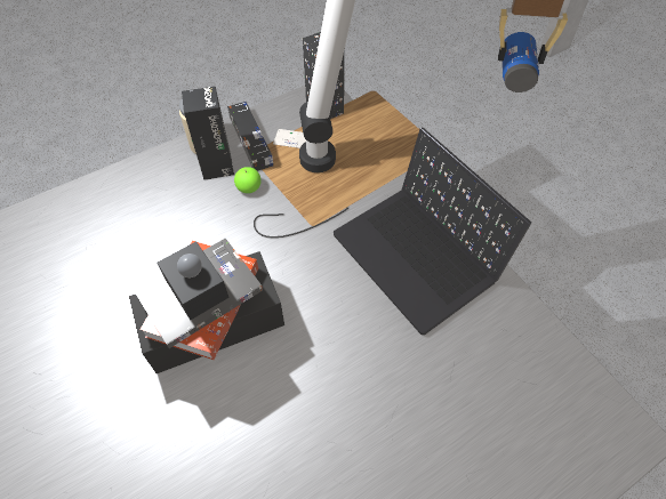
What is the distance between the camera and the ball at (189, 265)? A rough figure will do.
About 0.9 m.
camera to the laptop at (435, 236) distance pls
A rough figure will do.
About 1.2 m.
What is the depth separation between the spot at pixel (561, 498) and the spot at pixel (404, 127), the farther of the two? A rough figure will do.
About 0.5 m.
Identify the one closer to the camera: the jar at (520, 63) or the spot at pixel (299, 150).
The jar at (520, 63).
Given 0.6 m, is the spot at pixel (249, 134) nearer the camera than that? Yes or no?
No.
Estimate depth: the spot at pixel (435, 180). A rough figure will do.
About 1.2 m.
